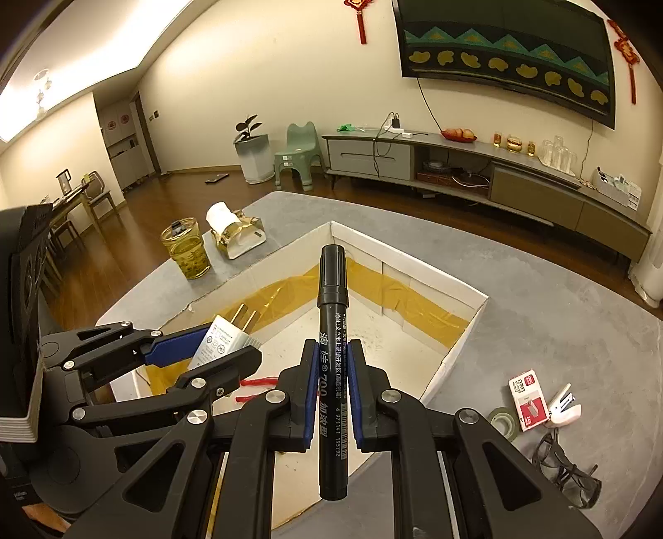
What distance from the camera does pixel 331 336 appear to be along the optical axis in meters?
0.118

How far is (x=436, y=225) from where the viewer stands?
53.2 cm

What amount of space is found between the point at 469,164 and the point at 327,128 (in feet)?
3.795

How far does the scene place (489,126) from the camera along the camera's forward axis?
1.168 metres

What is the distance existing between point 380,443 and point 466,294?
0.649 ft

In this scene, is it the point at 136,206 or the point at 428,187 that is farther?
the point at 136,206

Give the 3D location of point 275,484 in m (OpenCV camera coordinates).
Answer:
(-0.059, 0.216, 0.202)

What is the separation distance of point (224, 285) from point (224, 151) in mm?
3201

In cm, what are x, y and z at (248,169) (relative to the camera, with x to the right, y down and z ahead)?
(-80.0, -107.3, 220.6)

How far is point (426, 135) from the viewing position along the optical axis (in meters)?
1.386

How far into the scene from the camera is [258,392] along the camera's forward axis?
28.8 cm

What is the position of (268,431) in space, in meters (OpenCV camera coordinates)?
(-0.019, 0.045, 0.065)

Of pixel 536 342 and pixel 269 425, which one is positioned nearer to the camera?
pixel 269 425

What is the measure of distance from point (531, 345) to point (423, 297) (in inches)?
7.90

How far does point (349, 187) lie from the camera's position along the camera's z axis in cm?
188.8

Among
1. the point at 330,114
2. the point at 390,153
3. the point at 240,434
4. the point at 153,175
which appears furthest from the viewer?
the point at 153,175

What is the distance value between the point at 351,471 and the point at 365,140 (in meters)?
1.630

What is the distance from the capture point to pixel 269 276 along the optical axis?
1.004ft

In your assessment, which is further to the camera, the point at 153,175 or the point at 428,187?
the point at 153,175

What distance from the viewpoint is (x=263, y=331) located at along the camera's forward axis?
0.340 m

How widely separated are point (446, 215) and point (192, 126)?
3.442 meters

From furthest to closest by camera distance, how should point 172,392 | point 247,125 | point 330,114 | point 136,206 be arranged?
point 136,206, point 247,125, point 330,114, point 172,392

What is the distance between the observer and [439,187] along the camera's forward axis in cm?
137.1
